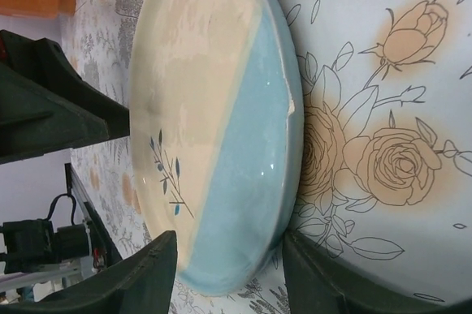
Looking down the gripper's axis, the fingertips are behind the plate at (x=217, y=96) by 72 millimetres.
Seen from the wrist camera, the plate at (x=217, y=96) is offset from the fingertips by 7 millimetres left.
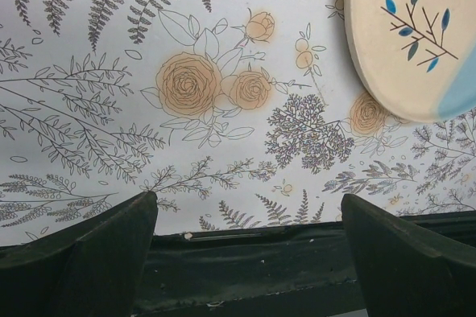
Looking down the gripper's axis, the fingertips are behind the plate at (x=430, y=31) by 140 millimetres.
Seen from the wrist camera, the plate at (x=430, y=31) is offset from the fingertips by 132 millimetres right.
